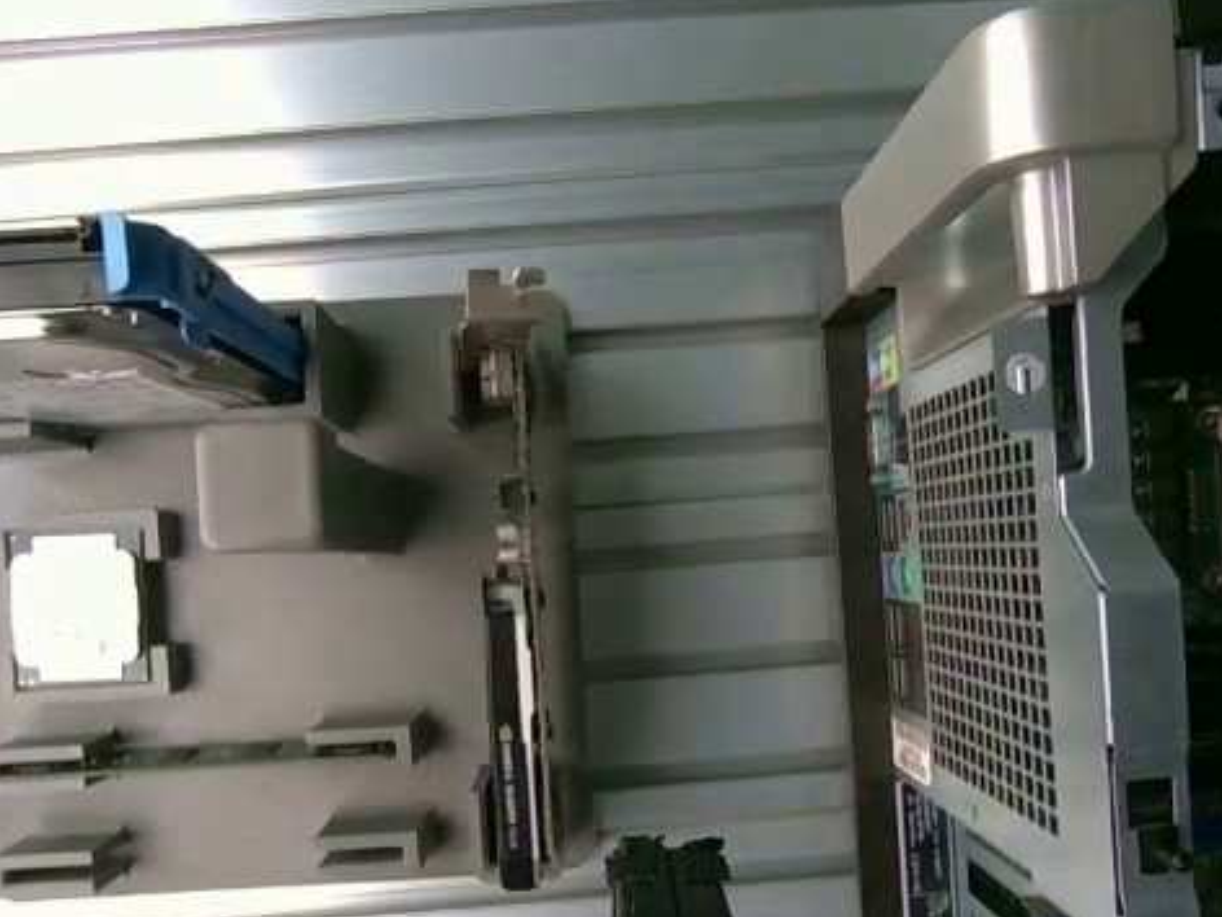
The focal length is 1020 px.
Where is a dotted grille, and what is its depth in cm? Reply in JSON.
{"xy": [972, 467], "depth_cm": 27.1}
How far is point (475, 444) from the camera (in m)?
0.365
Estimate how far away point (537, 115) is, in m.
0.368
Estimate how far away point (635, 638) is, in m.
0.372
